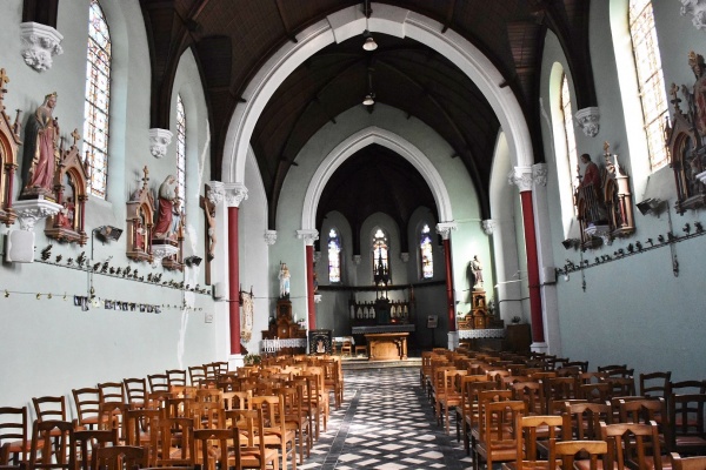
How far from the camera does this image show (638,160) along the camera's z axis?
973 cm

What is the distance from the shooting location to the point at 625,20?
1023 cm

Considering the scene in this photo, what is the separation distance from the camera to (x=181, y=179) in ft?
46.1

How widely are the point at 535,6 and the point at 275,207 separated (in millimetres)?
13020

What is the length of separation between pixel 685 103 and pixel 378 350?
645 inches

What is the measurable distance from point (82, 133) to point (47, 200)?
2.30 m

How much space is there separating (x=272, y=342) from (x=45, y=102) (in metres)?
14.3

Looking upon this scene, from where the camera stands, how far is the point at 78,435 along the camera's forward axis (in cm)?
414

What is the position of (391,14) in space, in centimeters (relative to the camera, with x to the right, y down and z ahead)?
(108, -625, 1616)

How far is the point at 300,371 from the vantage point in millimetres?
9953

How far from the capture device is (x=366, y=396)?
13.5 m

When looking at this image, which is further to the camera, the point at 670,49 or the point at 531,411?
the point at 670,49

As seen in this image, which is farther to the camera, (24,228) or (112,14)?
(112,14)

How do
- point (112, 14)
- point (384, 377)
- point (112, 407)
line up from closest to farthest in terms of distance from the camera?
1. point (112, 407)
2. point (112, 14)
3. point (384, 377)

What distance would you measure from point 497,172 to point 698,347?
13865 millimetres

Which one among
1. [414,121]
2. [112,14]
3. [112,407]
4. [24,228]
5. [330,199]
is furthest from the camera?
[330,199]

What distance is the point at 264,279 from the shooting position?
21.5m

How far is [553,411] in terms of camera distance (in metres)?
5.46

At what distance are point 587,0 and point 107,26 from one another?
9.18 m

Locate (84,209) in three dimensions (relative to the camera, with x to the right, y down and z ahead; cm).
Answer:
(-404, -38, 858)

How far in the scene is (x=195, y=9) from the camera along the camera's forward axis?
12133 millimetres

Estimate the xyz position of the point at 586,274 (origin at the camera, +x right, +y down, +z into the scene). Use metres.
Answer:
(4.98, 0.84, 12.16)

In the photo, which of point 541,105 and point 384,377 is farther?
point 384,377
